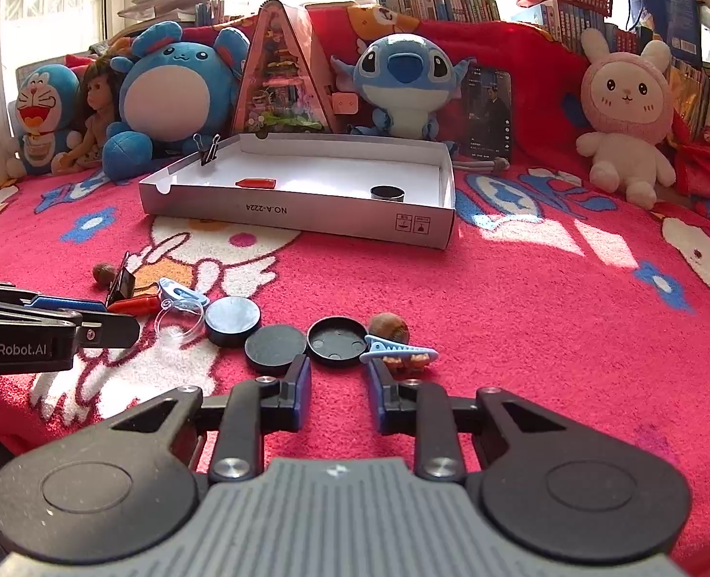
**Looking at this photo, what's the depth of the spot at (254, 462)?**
roughly 6.0 cm

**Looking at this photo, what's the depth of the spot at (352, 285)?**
roughly 24.0 cm

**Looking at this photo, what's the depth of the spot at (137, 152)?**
roughly 41.0 cm

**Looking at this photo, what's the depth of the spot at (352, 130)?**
roughly 47.5 cm

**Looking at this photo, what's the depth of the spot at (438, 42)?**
roughly 48.3 cm

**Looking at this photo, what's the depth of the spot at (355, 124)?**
roughly 50.5 cm

